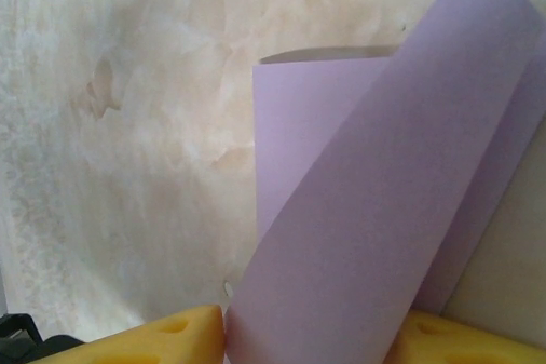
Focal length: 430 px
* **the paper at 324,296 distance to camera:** 76 mm
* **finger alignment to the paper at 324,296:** 3 mm right and 19 mm up
